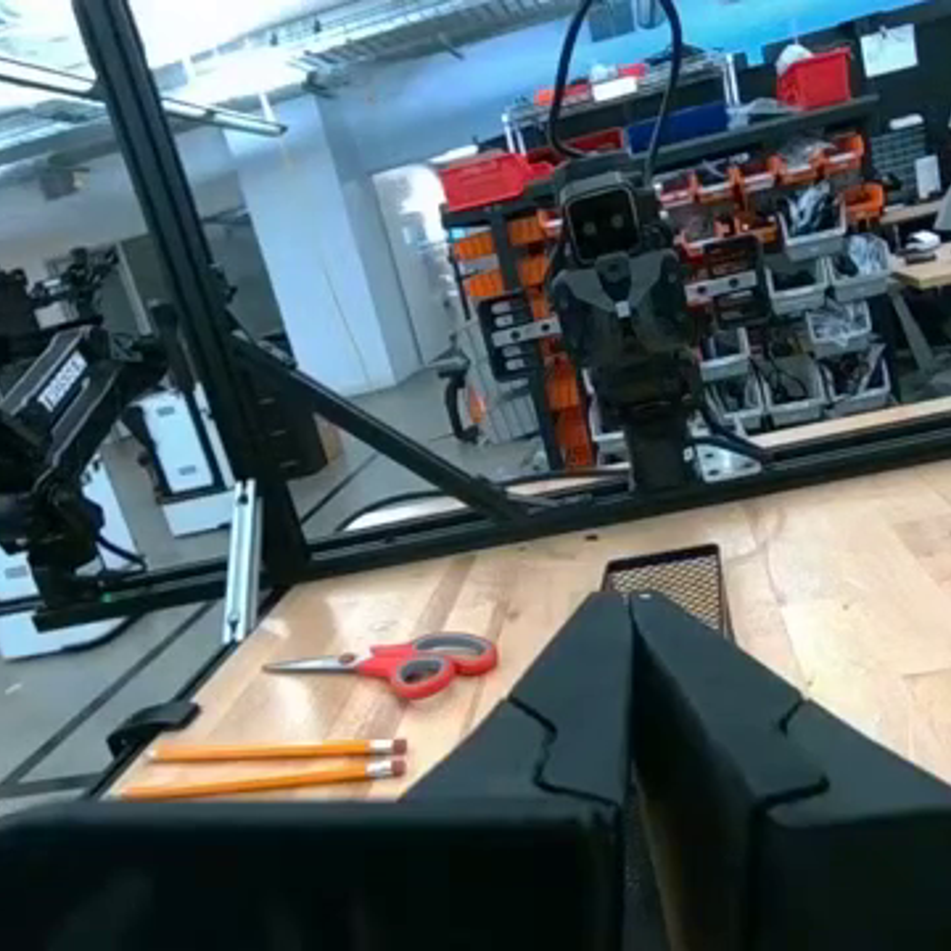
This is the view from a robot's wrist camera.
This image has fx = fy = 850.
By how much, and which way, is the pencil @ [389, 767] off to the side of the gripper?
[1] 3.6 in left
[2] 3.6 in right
1

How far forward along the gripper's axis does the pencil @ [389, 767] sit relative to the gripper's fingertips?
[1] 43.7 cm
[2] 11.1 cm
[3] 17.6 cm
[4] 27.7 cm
4

